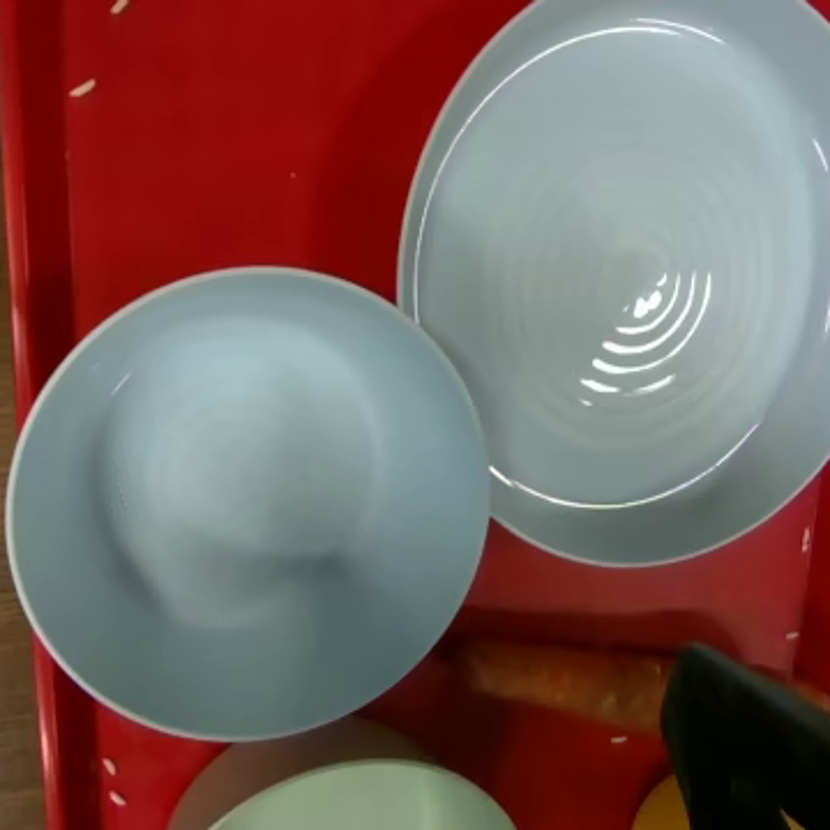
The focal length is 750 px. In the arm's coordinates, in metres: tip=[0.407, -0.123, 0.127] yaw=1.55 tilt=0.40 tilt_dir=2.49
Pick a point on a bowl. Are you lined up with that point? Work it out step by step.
Bowl: at (247, 508)
Spot straight below the gripper: (197, 470)
Gap right in the picture: about 0.015 m
Gap up in the picture: about -0.012 m
Picture right, in the arm's axes = (cos(yaw), sin(yaw)) = (cos(1.55), sin(1.55)) = (0.021, 1.000)
Picture up, in the arm's axes = (-sin(yaw), cos(yaw)) = (-1.000, 0.021)
Move = gap right * picture right + gap up * picture up = 0.015 * (0.021, 1.000) + (-0.012) * (-1.000, 0.021) = (0.012, 0.015) m
Target = tip + move = (0.407, -0.123) + (0.012, 0.015) = (0.419, -0.108) m
Distance to move = sqrt(0.012^2 + 0.015^2) = 0.019 m
Lined up (within 0.02 m)? 0.019 < 0.02, so yes
